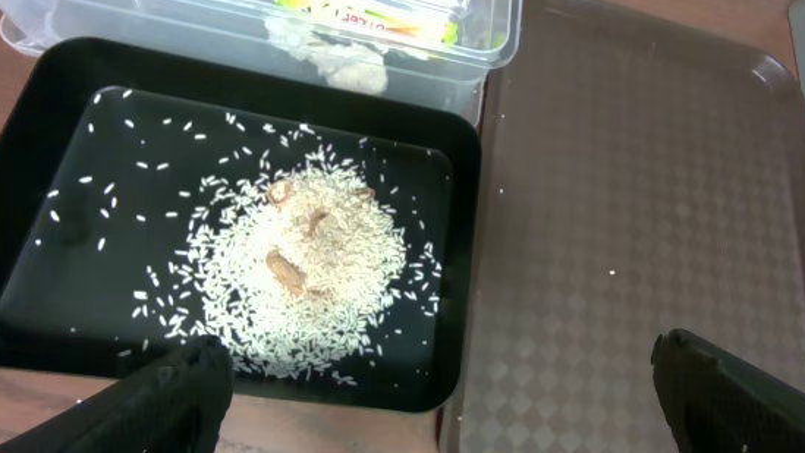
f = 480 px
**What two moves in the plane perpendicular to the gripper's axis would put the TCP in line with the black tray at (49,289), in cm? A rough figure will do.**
left by 22 cm and down by 10 cm

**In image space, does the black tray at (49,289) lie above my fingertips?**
yes

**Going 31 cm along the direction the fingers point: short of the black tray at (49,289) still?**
no

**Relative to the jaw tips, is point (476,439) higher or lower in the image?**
lower

